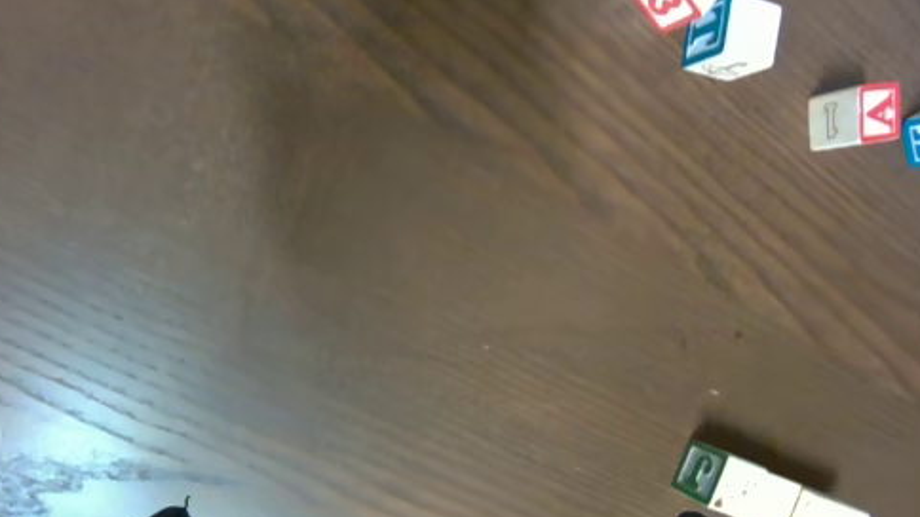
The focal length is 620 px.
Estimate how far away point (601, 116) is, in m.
0.304
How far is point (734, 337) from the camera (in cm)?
34.7
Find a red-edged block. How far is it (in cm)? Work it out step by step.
Location: (877, 94)
Edges: (878, 85), (881, 142)
Span in pixels = √((881 - 878)² + (142 - 85)²) = 57 px
Real span ≈ 2.9 cm
Distance from the camera = focal length · real span / span in pixels = 620 · 2.9 / 57 = 31.5 cm
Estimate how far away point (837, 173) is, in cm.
35.5
